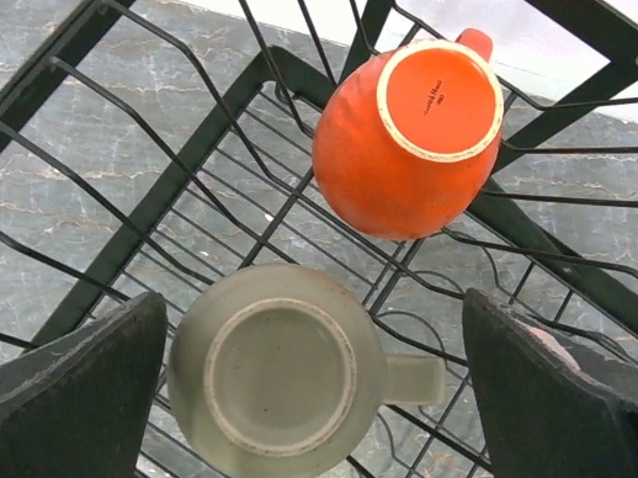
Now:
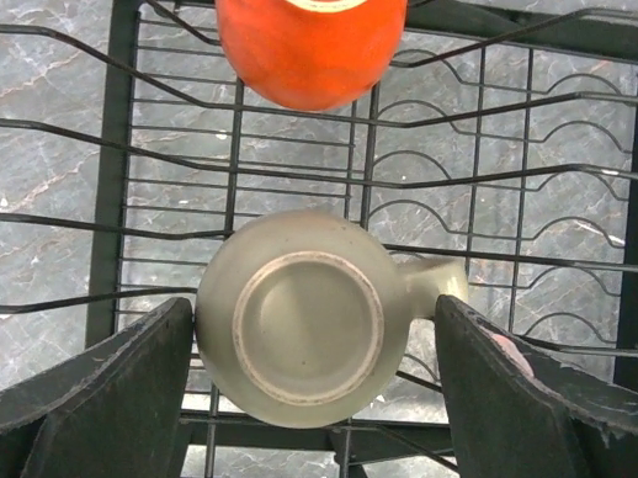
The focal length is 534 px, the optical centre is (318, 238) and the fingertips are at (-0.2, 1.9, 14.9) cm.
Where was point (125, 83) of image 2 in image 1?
[216, 131]
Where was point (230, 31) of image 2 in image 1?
[328, 129]
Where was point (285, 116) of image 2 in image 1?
[332, 230]
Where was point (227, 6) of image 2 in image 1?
[335, 110]
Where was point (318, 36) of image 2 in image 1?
[397, 169]
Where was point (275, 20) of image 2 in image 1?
[368, 138]
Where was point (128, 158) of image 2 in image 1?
[182, 191]
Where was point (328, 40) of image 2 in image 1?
[404, 177]
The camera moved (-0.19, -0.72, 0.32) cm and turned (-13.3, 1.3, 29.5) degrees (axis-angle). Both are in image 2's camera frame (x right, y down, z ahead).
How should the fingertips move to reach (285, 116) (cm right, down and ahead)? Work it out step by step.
In image 1: (332, 230)
Lens distortion: small, but the shift is too small to rely on once the turn is undone
Estimated depth ≈ 37.8 cm
Right of the camera = (x − centre x) × depth / focal length = (285 − 318) × 37.8 / 534 = -2.3 cm
Down from the camera = (y − centre y) × depth / focal length = (116 − 238) × 37.8 / 534 = -8.6 cm
Offset = (right, down, depth) − fingertips = (-2.3, -8.6, 37.8) − (-0.2, 1.9, 14.9) = (-2.1, -10.5, 22.9) cm
Would closing now pinch that exact spot? no
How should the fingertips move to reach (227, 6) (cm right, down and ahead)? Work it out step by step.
In image 1: (335, 110)
Lens distortion: small
Without the rotation = (335, 110) rotated by (13.3, -1.3, -29.5) degrees = (220, -13)
Disparity in y = -13 − 6 = -19 px
Pixels from centre = -13 − 238 = -251 px
Depth = (focal length × move down − pixels from centre × move ahead) / disparity = (534 × (-0.72) − (-251) × 0.32) / (-19) = (-384.48 − (-80.32)) / (-19) = -304.16 / (-19) = 16.0 cm
Right of the camera = (x − centre x) × depth / focal length = (227 − 318) × 16.0 / 534 = -2.7 cm
Down from the camera = (y − centre y) × depth / focal length = (6 − 238) × 16.0 / 534 = -7.0 cm
Offset = (right, down, depth) − fingertips = (-2.7, -7.0, 16.0) − (-0.2, 1.9, 14.9) = (-2.5, -8.9, 1.1) cm
Would closing now pinch that exact spot? no
